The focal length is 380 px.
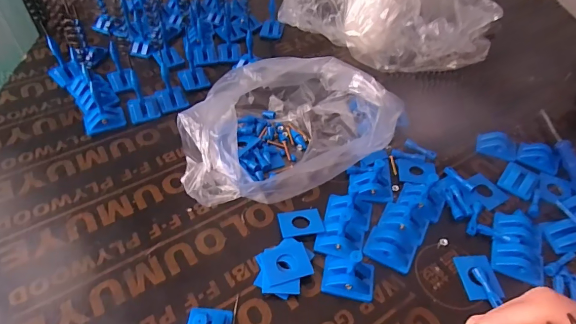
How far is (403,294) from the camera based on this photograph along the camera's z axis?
1.078 ft

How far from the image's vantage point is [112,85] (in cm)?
49.7

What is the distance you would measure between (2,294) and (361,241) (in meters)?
0.313

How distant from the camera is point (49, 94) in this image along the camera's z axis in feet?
1.627

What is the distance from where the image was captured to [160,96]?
472mm

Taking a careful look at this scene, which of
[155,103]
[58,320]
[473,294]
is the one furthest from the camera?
[155,103]

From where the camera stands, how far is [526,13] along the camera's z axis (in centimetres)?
71.6

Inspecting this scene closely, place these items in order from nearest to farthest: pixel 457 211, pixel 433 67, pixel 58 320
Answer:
pixel 58 320
pixel 457 211
pixel 433 67

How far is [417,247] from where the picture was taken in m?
0.358

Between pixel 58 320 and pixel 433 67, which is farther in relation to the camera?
pixel 433 67

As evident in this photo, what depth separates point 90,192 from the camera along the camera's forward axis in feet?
1.275

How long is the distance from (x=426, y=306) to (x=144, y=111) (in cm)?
37.5

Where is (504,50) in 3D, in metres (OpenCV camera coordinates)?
(0.366, -0.189, 0.639)

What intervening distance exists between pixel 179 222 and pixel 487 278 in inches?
11.43

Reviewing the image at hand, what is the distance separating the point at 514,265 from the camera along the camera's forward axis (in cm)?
33.8

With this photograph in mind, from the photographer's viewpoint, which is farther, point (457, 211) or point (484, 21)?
point (484, 21)

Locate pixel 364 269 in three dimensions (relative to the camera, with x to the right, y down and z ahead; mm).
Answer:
(68, 96, 337)

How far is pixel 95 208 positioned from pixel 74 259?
0.184 feet

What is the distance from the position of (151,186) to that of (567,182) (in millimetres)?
460

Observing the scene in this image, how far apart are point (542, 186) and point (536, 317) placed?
12.94 inches

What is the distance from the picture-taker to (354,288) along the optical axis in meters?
0.320

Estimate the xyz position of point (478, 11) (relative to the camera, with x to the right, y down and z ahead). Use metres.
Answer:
(0.294, -0.232, 0.582)

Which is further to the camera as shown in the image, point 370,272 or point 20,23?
point 20,23
